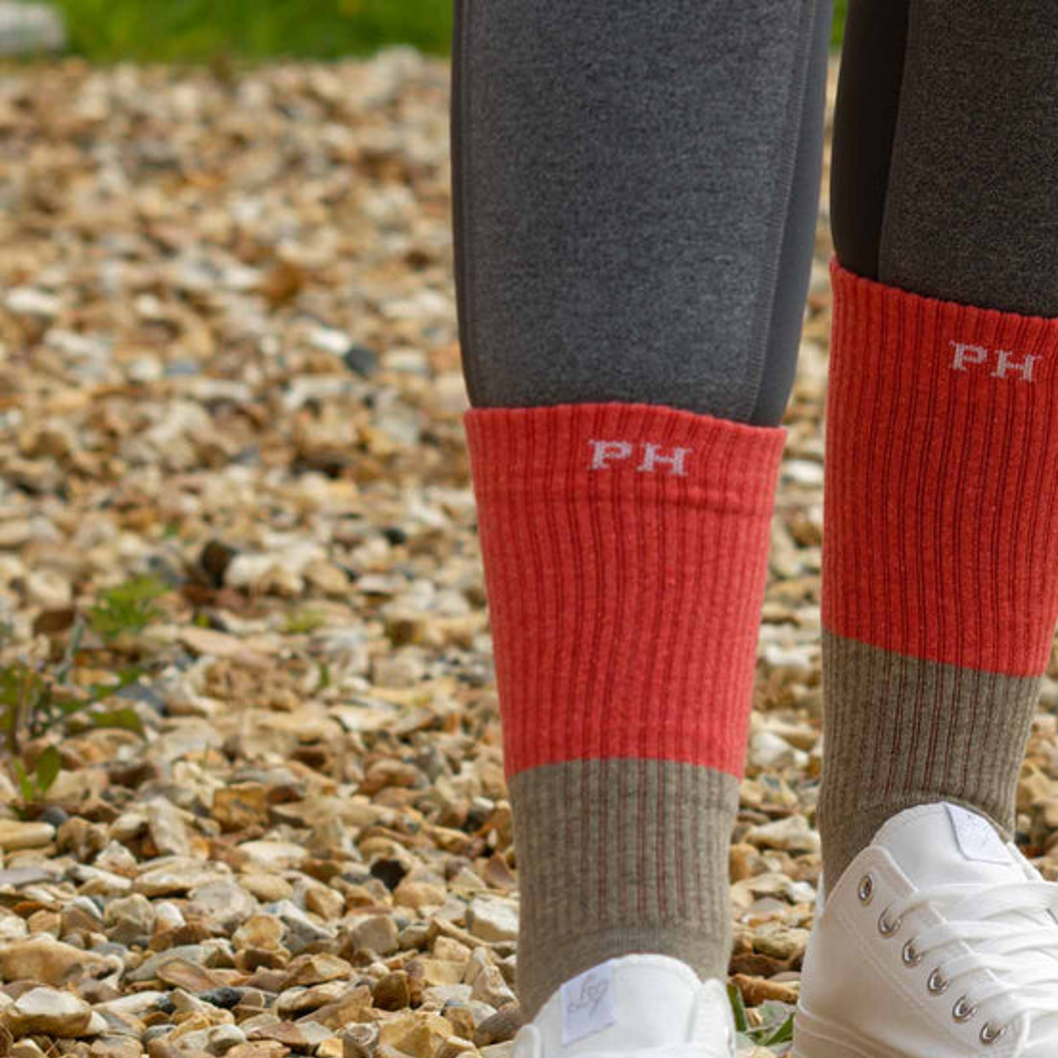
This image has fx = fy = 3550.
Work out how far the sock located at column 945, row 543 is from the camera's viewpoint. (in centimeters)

121.0

